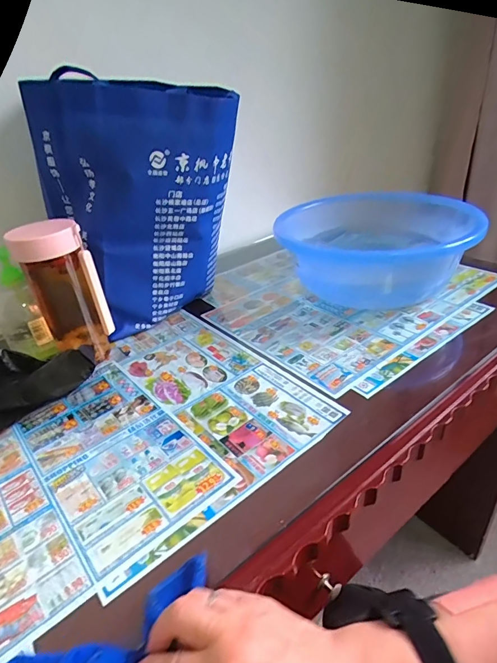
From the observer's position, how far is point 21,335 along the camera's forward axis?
1.907ft

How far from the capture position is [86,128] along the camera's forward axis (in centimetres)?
49.6

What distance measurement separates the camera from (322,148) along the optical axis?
40.34 inches

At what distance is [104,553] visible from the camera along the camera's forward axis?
0.344 m

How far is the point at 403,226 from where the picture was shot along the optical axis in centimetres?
77.8

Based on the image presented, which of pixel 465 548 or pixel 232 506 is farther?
pixel 465 548

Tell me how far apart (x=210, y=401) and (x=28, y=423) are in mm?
223

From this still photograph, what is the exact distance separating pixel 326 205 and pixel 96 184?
405 millimetres

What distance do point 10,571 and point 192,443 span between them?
18.8cm

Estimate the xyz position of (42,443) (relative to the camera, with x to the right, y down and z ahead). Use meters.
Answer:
(-0.234, 0.128, 0.462)

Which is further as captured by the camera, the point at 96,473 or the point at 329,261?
the point at 329,261

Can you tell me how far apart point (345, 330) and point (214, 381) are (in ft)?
0.685

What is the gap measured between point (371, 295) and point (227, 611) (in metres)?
0.474

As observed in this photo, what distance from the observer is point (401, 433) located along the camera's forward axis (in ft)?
1.413

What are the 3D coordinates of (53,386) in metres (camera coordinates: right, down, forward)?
(-0.243, 0.069, 0.507)

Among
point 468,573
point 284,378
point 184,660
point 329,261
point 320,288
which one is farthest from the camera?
point 468,573

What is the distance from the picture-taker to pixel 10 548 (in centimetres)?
35.7

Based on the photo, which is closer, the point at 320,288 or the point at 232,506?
the point at 232,506

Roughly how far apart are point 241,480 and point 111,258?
0.359 metres

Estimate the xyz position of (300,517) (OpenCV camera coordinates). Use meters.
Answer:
(0.046, 0.165, 0.360)

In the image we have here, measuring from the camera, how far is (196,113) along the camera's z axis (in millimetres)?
507

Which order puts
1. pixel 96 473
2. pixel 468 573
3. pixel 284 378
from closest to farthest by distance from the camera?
pixel 96 473, pixel 284 378, pixel 468 573

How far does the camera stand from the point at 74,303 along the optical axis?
558 millimetres
